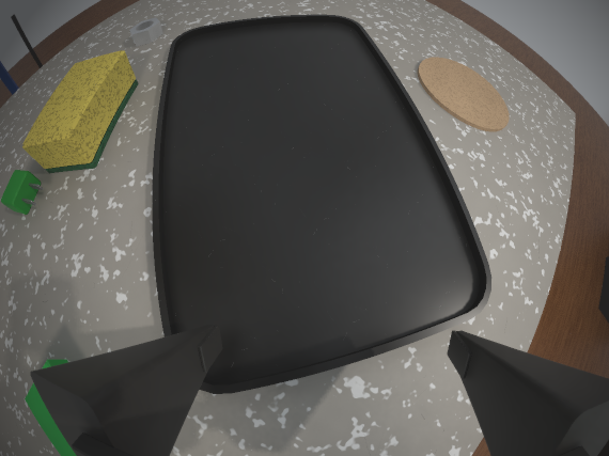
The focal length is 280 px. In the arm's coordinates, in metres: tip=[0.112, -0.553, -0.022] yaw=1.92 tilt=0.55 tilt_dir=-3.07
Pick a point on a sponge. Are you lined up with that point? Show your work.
Sponge: at (81, 113)
Going straight down, the gripper lands at: (324, 343)
Error right in the image: about -0.169 m
Error up in the image: about 0.119 m
Image right, in the arm's axes = (cos(yaw), sin(yaw)) = (cos(1.92), sin(1.92)) = (-0.342, 0.940)
Image up, in the arm's axes = (-sin(yaw), cos(yaw)) = (-0.940, -0.342)
Move = error right * image right + error up * image up = -0.169 * (-0.342, 0.940) + 0.119 * (-0.940, -0.342) = (-0.054, -0.200) m
Goal = tip + move = (0.112, -0.553) + (-0.054, -0.200) = (0.058, -0.753) m
Length of the move = sqrt((-0.054)^2 + (-0.200)^2) = 0.207 m
Lined up (within 0.02 m)? 0.207 >= 0.02, so no
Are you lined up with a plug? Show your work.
Plug: at (24, 192)
Going straight down, the gripper lands at: (324, 343)
Error right in the image: about -0.232 m
Error up in the image: about 0.075 m
Image right, in the arm's axes = (cos(yaw), sin(yaw)) = (cos(1.92), sin(1.92)) = (-0.342, 0.940)
Image up, in the arm's axes = (-sin(yaw), cos(yaw)) = (-0.940, -0.342)
Move = error right * image right + error up * image up = -0.232 * (-0.342, 0.940) + 0.075 * (-0.940, -0.342) = (0.009, -0.244) m
Goal = tip + move = (0.112, -0.553) + (0.009, -0.244) = (0.121, -0.797) m
Length of the move = sqrt(0.009^2 + (-0.244)^2) = 0.244 m
Lined up (within 0.02 m)? 0.244 >= 0.02, so no
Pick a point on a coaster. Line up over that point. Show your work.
Coaster: at (464, 94)
Going straight down, the gripper lands at: (324, 343)
Error right in the image: about 0.125 m
Error up in the image: about 0.214 m
Image right, in the arm's axes = (cos(yaw), sin(yaw)) = (cos(1.92), sin(1.92)) = (-0.342, 0.940)
Image up, in the arm's axes = (-sin(yaw), cos(yaw)) = (-0.940, -0.342)
Move = error right * image right + error up * image up = 0.125 * (-0.342, 0.940) + 0.214 * (-0.940, -0.342) = (-0.244, 0.044) m
Goal = tip + move = (0.112, -0.553) + (-0.244, 0.044) = (-0.132, -0.509) m
Length of the move = sqrt((-0.244)^2 + 0.044^2) = 0.248 m
Lined up already (within 0.02 m)? 0.248 >= 0.02, so no
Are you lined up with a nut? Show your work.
Nut: at (147, 33)
Going straight down, the gripper lands at: (324, 343)
Error right in the image: about -0.193 m
Error up in the image: about 0.263 m
Image right, in the arm's axes = (cos(yaw), sin(yaw)) = (cos(1.92), sin(1.92)) = (-0.342, 0.940)
Image up, in the arm's axes = (-sin(yaw), cos(yaw)) = (-0.940, -0.342)
Move = error right * image right + error up * image up = -0.193 * (-0.342, 0.940) + 0.263 * (-0.940, -0.342) = (-0.181, -0.271) m
Goal = tip + move = (0.112, -0.553) + (-0.181, -0.271) = (-0.069, -0.824) m
Length of the move = sqrt((-0.181)^2 + (-0.271)^2) = 0.326 m
Lined up (within 0.02 m)? 0.326 >= 0.02, so no
